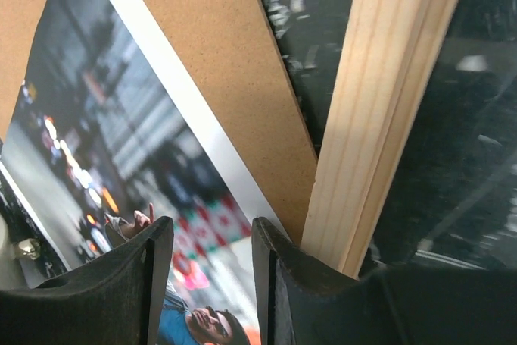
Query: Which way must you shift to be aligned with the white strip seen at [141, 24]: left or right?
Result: I'm going with left.
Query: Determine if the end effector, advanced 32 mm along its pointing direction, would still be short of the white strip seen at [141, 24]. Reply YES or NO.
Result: YES.
